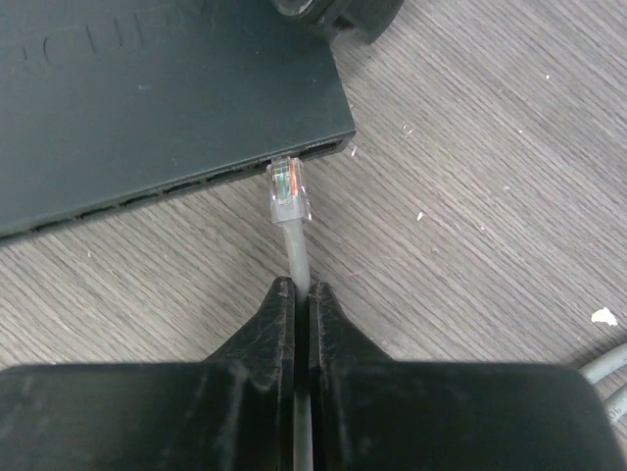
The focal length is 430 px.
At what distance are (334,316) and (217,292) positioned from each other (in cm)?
6.0

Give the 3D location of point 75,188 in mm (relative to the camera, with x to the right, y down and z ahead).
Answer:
(-70, -14, 125)

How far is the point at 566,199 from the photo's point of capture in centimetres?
16.6

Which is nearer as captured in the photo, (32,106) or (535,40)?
(32,106)

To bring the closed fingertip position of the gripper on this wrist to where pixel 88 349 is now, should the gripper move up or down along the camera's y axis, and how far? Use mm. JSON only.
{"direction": "down", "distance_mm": 20}

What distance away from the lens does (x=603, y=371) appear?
0.16 meters

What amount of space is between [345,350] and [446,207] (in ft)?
0.31

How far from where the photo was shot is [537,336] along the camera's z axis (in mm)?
160

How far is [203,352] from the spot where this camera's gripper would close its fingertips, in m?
0.04

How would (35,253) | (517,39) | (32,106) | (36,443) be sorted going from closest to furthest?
(36,443), (32,106), (35,253), (517,39)

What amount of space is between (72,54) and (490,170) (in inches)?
5.86

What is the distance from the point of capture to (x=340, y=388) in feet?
0.12

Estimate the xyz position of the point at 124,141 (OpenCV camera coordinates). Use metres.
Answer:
(-0.057, -0.028, 0.127)

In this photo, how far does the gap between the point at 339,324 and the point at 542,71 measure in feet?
0.46

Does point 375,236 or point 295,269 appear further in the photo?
point 375,236

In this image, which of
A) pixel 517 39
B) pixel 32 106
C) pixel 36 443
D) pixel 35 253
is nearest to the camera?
pixel 36 443

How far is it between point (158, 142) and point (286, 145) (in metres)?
0.04

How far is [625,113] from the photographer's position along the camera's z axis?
0.561 ft

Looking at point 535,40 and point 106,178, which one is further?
point 535,40

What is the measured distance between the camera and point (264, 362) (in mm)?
78

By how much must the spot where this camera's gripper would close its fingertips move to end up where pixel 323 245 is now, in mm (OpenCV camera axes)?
(7, -16, 7)

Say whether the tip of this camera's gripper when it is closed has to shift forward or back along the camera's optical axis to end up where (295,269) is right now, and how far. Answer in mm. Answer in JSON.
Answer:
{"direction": "back", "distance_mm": 20}

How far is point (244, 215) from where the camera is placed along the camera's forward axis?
0.15 metres

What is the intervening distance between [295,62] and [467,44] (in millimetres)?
77

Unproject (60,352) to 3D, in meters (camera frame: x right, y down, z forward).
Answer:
(-0.088, 0.041, 0.145)

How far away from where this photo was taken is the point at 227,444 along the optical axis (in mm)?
35

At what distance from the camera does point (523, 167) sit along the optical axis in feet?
0.54
